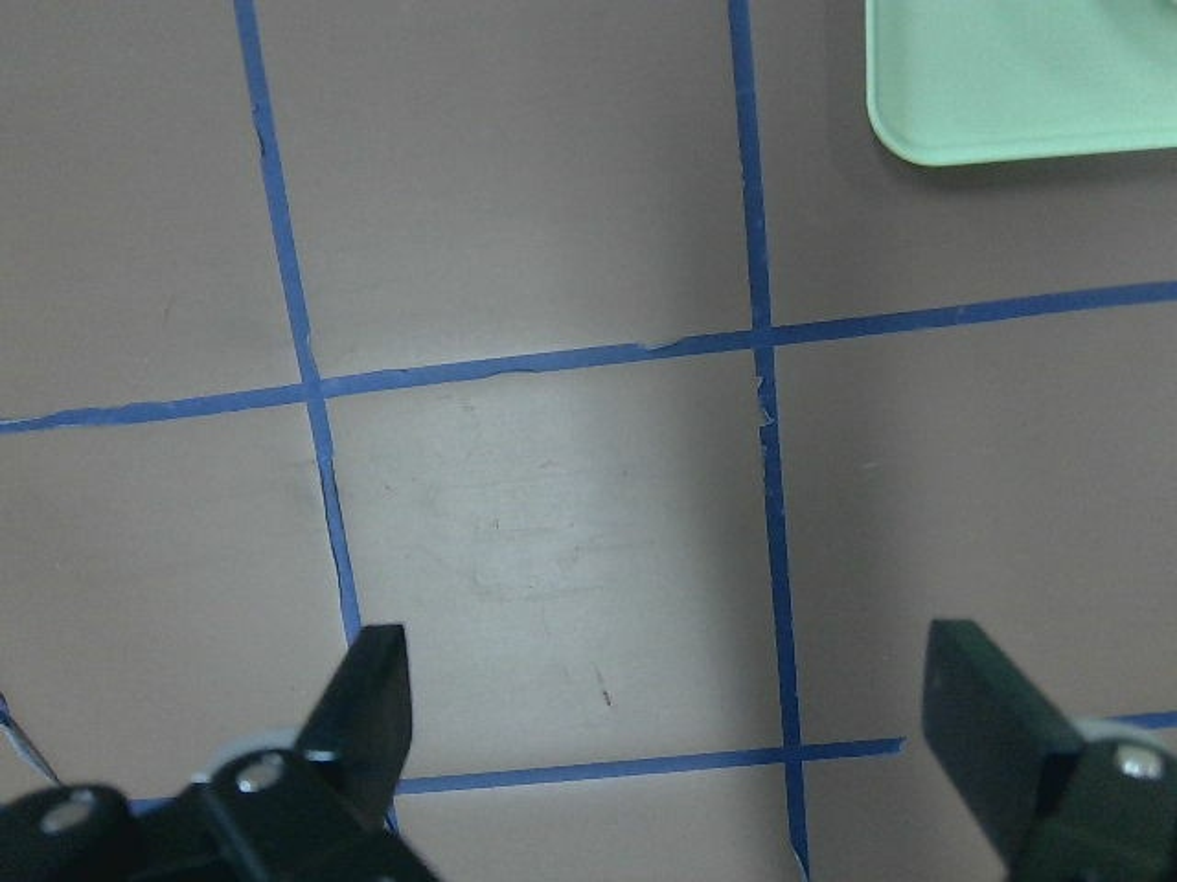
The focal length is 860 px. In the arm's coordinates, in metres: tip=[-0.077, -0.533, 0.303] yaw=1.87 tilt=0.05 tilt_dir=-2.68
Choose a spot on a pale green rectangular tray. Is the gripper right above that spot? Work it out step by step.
Pale green rectangular tray: at (975, 81)
Spot straight below the gripper: (643, 422)
Offset right in the picture ≈ 0.163 m
Offset up in the picture ≈ 0.165 m
Picture right, in the arm's axes = (cos(yaw), sin(yaw)) = (cos(1.87), sin(1.87)) = (-0.295, 0.956)
Picture up, in the arm's axes = (-sin(yaw), cos(yaw)) = (-0.956, -0.295)
Move = offset right · picture right + offset up · picture up = 0.163 · (-0.295, 0.956) + 0.165 · (-0.956, -0.295) = (-0.206, 0.107) m
Goal = tip + move = (-0.077, -0.533) + (-0.206, 0.107) = (-0.283, -0.426) m
Length of the move = √((-0.206)² + 0.107²) = 0.232 m
Lined up (within 0.02 m)? 0.232 ≥ 0.02, so no
